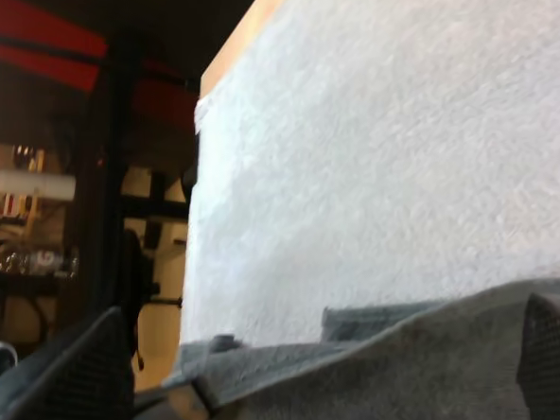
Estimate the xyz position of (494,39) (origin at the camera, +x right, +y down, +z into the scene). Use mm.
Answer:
(101, -80, 273)

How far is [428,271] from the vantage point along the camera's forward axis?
29.1 centimetres

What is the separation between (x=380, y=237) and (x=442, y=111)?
7.9 centimetres

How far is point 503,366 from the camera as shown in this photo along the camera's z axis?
18.3cm

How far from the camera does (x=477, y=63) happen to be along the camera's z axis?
0.922ft

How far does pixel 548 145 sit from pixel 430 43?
0.107 meters

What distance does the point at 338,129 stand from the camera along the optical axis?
395 mm

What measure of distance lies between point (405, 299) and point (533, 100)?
118 mm

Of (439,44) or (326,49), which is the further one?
(326,49)

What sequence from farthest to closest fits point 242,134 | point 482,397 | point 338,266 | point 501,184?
1. point 242,134
2. point 338,266
3. point 501,184
4. point 482,397

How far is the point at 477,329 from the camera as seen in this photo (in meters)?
0.206

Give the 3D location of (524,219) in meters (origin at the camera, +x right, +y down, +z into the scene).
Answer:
(0.103, 0.004, 0.241)

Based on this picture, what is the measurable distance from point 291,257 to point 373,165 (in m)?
0.114

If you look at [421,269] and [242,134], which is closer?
[421,269]

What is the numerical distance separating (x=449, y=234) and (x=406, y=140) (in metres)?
0.068

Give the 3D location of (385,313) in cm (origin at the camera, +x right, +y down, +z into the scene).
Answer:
(5.8, 5.7, 31.2)

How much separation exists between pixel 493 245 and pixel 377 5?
0.192 metres

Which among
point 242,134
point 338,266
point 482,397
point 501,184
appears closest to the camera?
point 482,397

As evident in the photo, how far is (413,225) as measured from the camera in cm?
30.6

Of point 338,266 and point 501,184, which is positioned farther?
point 338,266

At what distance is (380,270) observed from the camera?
0.327m

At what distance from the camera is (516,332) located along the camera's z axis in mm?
181

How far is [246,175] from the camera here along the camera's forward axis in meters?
0.541
